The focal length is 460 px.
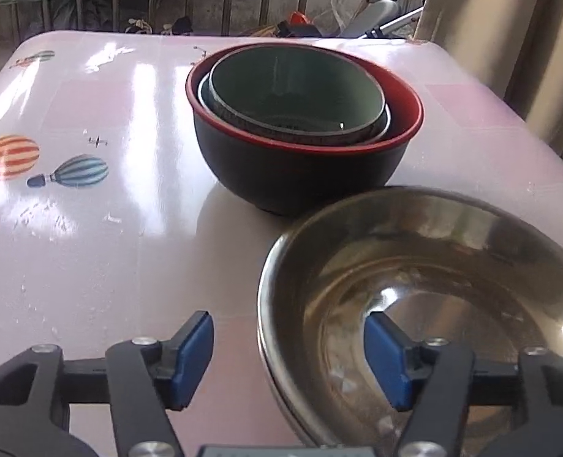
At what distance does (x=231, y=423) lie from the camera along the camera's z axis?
0.690ft

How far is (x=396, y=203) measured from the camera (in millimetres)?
274

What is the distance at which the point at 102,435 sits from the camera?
19.4 cm

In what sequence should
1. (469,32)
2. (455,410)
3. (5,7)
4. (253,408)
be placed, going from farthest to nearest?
(5,7), (469,32), (253,408), (455,410)

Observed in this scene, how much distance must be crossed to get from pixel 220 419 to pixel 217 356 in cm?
3.7

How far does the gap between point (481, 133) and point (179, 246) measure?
0.349m

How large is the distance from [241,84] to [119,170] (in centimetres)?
11.6

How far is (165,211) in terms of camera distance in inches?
12.33

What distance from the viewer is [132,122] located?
1.275 ft

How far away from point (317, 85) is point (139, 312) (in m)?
0.207

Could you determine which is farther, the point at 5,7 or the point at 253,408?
the point at 5,7

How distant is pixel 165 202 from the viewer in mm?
320

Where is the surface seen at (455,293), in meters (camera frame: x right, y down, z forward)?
(0.107, 0.041, 0.267)

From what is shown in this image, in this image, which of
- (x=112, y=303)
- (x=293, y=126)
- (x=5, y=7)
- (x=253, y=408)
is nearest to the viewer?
(x=253, y=408)

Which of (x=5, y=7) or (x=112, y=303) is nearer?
(x=112, y=303)

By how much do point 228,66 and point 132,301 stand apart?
6.85 inches

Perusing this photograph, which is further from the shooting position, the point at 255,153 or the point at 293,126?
the point at 293,126

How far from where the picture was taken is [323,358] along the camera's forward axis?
8.79 inches

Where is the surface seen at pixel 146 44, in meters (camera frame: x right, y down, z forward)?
(-0.169, -0.227, 0.519)

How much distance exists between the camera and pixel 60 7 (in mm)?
1566

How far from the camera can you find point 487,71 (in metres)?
0.738

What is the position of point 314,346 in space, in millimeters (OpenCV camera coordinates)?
(16, 60, 224)

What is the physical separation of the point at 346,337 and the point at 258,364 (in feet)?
0.161
